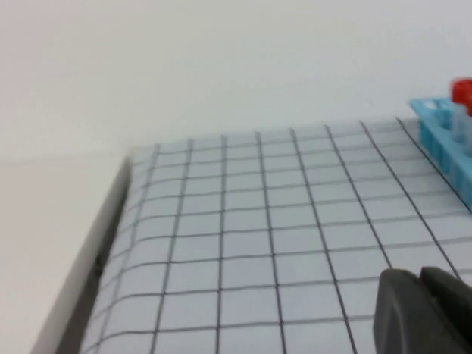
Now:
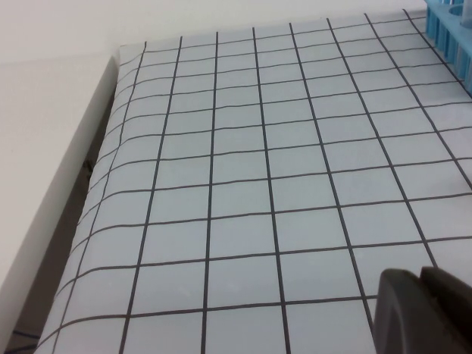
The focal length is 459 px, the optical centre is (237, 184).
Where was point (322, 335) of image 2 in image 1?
out of view
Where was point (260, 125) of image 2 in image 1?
[265, 229]
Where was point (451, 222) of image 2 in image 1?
hidden
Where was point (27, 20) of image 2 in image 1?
[47, 122]
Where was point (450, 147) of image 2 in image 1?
[449, 257]
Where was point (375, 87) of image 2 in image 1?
[374, 195]
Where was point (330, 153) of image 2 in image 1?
[334, 261]
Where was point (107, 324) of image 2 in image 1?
out of view
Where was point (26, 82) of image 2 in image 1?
[41, 180]
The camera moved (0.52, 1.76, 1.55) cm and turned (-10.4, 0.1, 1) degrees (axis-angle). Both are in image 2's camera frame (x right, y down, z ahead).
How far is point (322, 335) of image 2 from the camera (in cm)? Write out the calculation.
Match in image 1: out of view, so can't triangulate
Estimated depth: about 25.7 cm
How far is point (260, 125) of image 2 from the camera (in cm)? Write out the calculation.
Match in image 1: (265, 229)
Lens distortion: small
Without the rotation = (265, 229) rotated by (10.4, -0.1, -1) degrees = (264, 145)
Disparity in y = 145 - 125 = 20 px
Pixels from centre = 145 - 184 = -39 px
Depth = (focal length * move down - pixels from centre * move ahead) / disparity = (459 * 1.76 - (-39) * 1.55) / 20 = (807.84 - (-60.45)) / 20 = 868.29 / 20 = 43.4 cm
